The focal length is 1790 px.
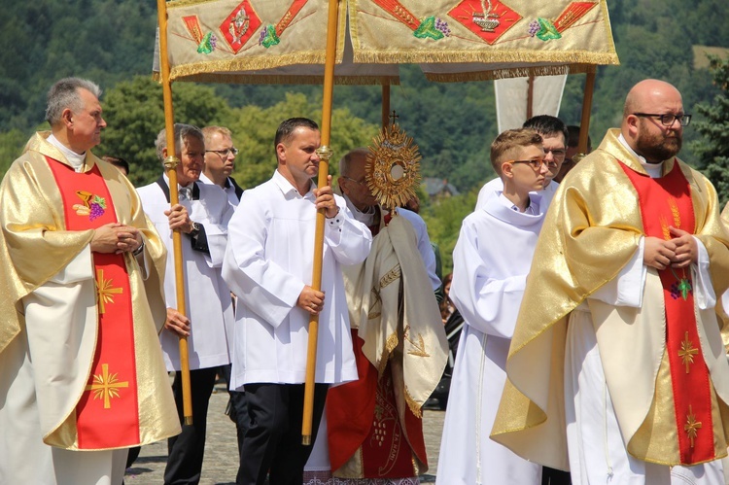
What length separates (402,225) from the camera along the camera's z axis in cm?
1071

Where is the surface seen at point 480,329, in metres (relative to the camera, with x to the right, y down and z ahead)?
(0.60, 0.45, 9.25)

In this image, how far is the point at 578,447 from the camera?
8.13m

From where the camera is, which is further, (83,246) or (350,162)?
(350,162)

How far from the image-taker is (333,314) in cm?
960

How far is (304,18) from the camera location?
9.31m

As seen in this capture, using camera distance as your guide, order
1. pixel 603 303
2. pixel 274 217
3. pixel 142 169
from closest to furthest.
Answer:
pixel 603 303, pixel 274 217, pixel 142 169

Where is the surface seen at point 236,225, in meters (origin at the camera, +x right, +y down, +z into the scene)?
(-0.67, -0.09, 9.39)

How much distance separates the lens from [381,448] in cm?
1075

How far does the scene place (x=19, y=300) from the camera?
8.74 metres

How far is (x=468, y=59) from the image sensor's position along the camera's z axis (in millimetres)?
9211

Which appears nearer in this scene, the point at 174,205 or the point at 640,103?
the point at 640,103

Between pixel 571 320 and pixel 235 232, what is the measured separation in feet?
6.46

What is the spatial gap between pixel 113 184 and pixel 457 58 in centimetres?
189

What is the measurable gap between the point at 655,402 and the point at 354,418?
3.14m

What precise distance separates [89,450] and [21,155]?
1.56 meters

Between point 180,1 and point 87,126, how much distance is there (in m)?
1.50

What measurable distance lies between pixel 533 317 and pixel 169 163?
9.04ft

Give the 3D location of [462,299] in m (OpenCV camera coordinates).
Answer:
(0.50, 0.30, 9.20)

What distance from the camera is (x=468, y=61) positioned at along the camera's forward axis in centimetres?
926

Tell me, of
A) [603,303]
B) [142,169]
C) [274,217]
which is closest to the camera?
[603,303]

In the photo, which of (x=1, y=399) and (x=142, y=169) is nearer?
(x=1, y=399)

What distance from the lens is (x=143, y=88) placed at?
7828 cm
